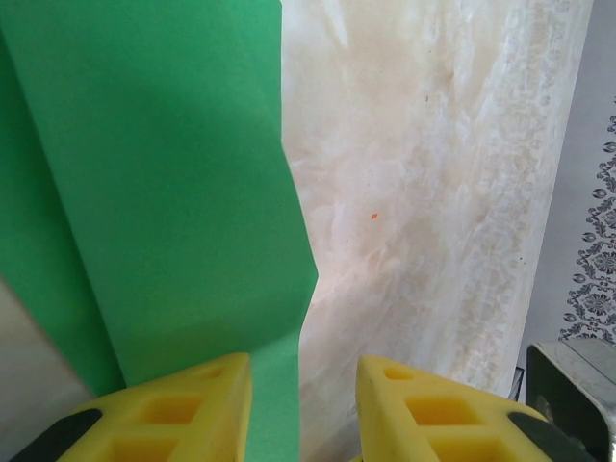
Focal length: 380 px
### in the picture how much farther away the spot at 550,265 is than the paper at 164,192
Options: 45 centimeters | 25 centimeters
45 centimeters

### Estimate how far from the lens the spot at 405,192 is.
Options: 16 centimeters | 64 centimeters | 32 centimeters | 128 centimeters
16 centimeters

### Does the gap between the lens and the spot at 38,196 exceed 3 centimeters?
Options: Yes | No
Yes

